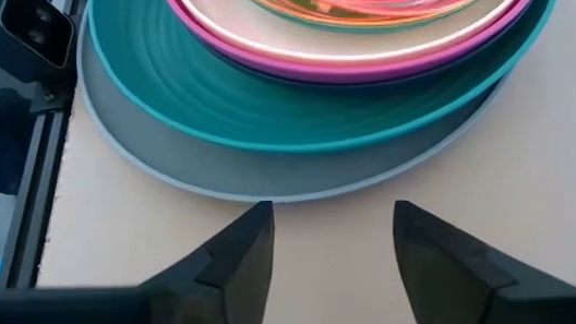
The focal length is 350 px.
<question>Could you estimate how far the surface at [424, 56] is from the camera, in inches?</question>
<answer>Approx. 5 in.</answer>
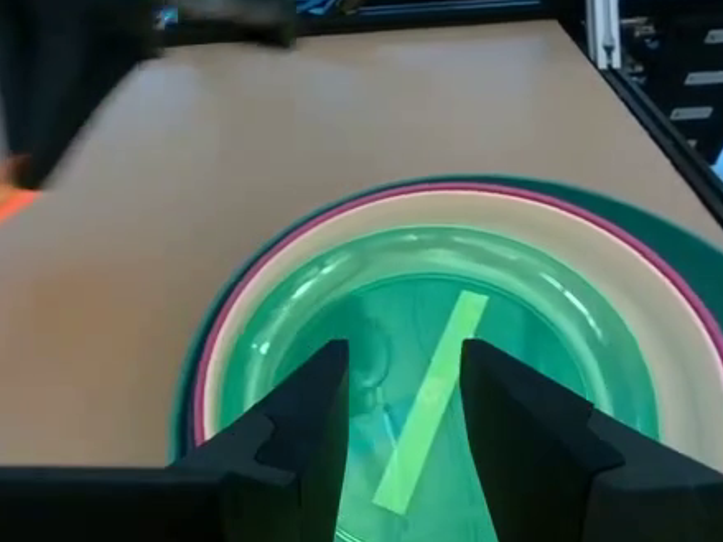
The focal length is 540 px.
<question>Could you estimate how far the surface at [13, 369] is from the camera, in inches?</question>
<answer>Approx. 10 in.</answer>
